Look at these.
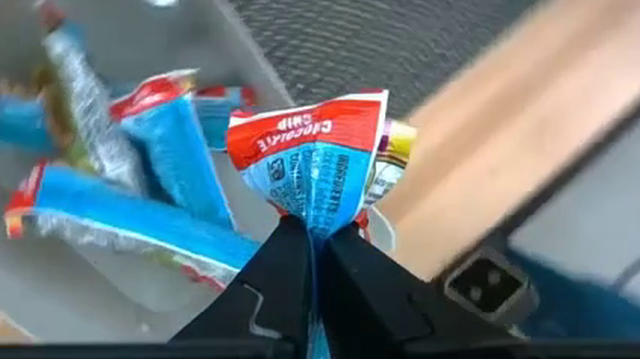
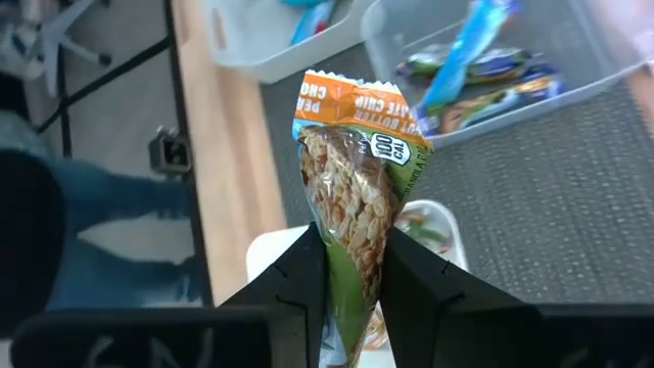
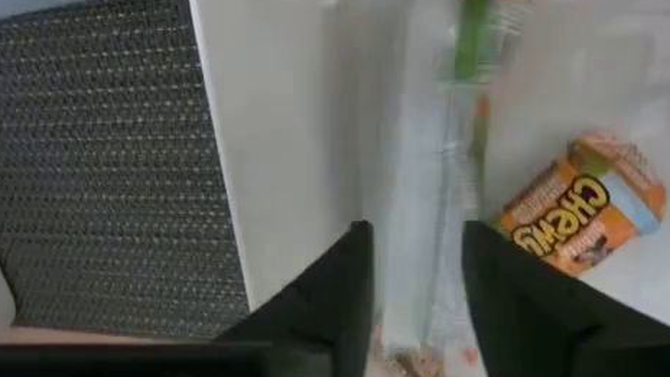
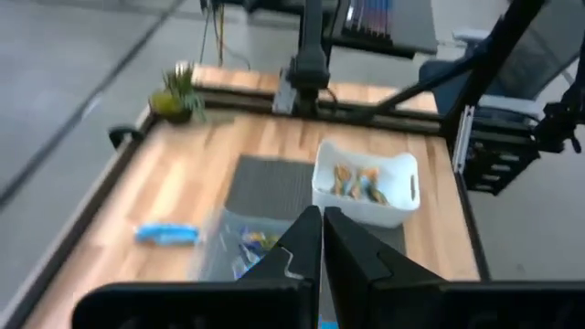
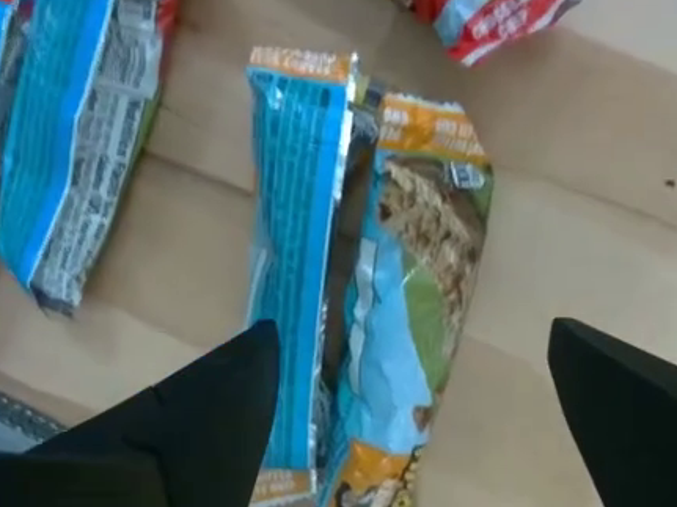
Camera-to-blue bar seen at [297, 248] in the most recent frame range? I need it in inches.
about 5.1 in
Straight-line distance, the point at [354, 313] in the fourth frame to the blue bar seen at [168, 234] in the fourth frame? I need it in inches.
about 20.6 in
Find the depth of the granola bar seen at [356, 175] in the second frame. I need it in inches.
about 3.4 in
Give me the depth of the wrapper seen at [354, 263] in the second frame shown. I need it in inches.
about 3.4 in
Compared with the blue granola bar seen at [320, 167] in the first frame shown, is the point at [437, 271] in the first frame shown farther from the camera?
yes
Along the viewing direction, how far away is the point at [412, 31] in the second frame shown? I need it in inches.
about 13.9 in
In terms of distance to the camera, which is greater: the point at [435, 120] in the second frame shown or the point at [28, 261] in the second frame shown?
the point at [28, 261] in the second frame shown
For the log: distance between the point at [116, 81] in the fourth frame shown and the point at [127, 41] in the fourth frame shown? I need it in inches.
about 22.1 in
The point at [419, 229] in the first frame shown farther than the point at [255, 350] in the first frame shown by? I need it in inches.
about 12.6 in
